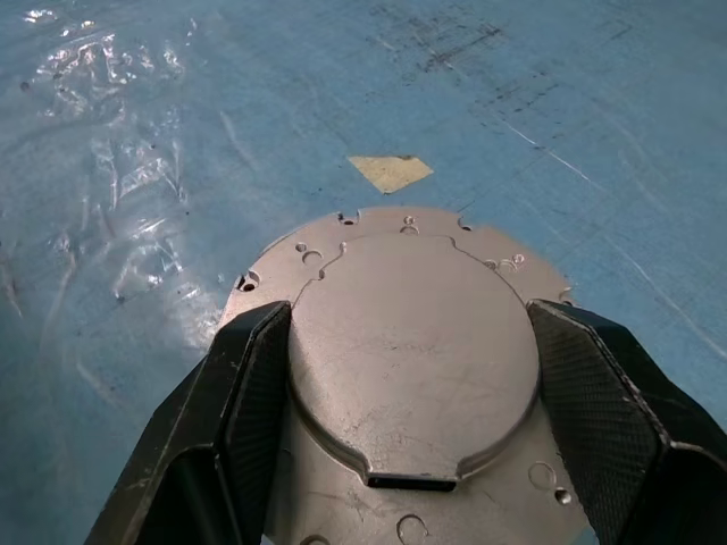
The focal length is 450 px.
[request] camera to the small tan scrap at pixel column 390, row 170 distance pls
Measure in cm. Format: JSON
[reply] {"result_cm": 19.5}
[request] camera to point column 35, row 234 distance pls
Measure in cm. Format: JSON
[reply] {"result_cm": 18.5}
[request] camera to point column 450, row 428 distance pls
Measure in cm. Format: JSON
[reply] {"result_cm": 8.2}
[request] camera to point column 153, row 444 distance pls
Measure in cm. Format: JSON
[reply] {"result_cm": 6.1}
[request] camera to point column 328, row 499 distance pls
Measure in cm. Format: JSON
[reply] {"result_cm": 7.9}
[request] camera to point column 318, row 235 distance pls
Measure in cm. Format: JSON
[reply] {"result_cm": 12.1}
